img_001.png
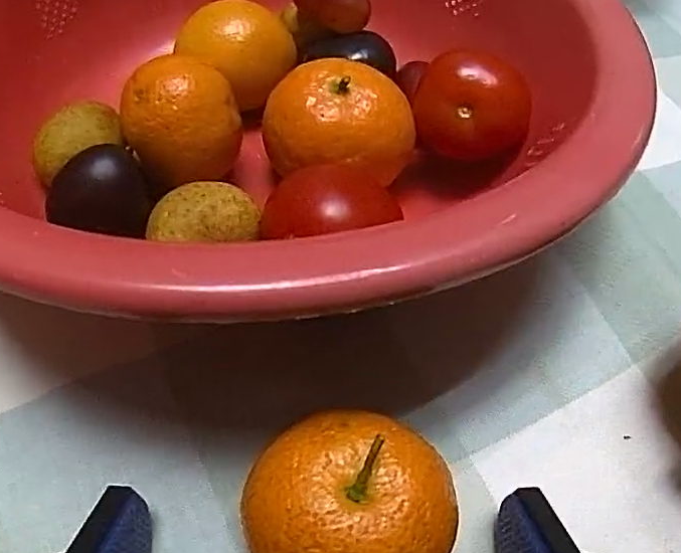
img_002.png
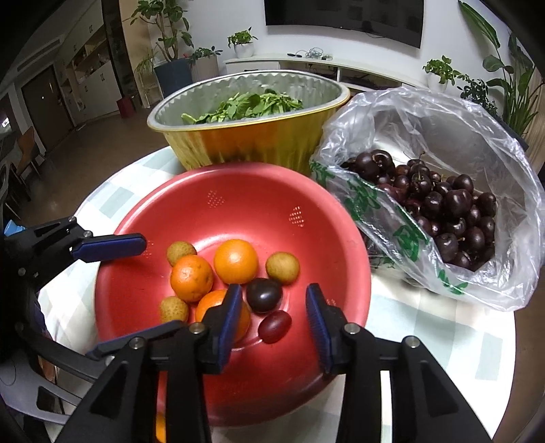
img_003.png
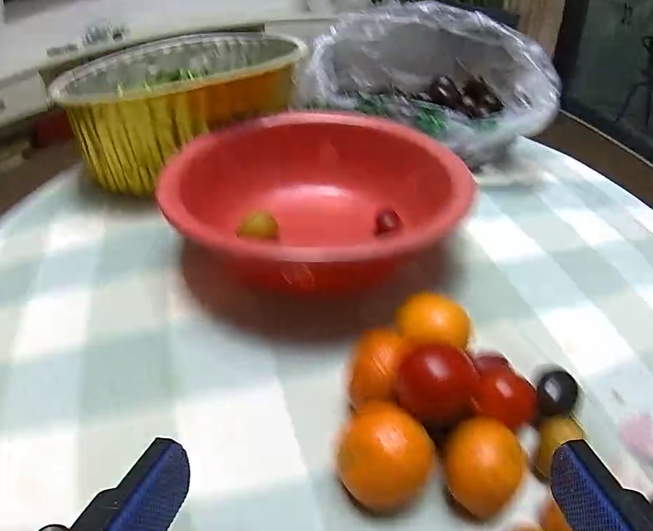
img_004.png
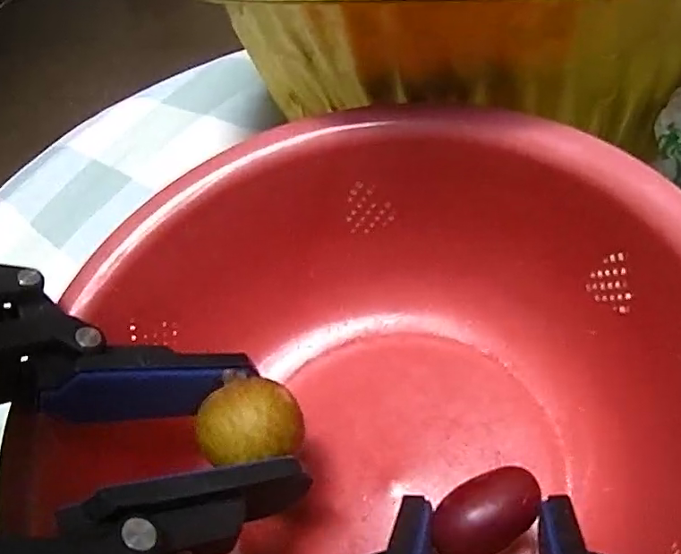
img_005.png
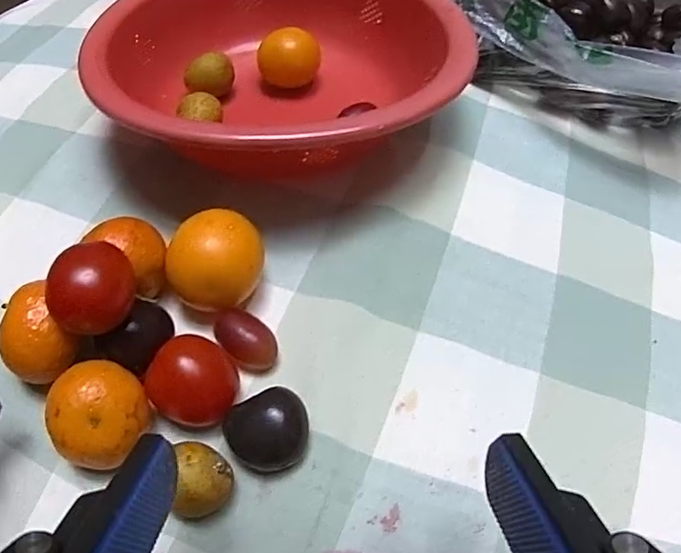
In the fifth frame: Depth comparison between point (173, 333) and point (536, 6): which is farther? Point (536, 6).
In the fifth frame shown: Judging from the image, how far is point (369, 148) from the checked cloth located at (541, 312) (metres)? 0.109 m.
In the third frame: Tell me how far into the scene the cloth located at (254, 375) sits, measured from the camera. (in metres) 0.216 m.
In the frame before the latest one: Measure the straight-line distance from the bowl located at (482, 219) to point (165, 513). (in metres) 0.118 m.
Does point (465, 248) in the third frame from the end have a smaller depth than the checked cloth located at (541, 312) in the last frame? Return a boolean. False
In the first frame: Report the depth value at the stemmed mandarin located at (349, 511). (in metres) 0.095 m.
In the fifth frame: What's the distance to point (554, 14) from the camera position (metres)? 0.243 m.
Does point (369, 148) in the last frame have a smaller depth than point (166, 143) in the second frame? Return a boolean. True
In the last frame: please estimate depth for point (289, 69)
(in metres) 0.267 m.
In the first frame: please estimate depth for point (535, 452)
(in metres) 0.132 m.
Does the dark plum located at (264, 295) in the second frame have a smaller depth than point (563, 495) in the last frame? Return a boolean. False
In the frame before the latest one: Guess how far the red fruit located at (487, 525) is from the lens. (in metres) 0.105 m.
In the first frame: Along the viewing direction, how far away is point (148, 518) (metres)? 0.113 m.
